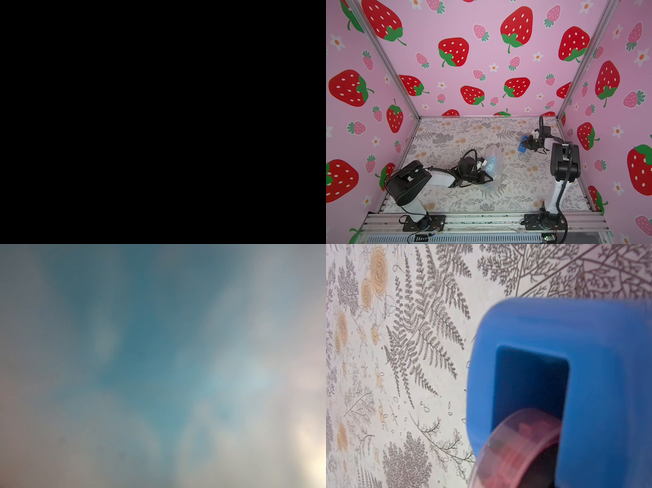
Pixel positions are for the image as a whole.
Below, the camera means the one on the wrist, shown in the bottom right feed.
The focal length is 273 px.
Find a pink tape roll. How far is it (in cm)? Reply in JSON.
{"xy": [507, 482], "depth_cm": 6.5}
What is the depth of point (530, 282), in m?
0.123
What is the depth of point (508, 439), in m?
0.070
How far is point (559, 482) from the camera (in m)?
0.062
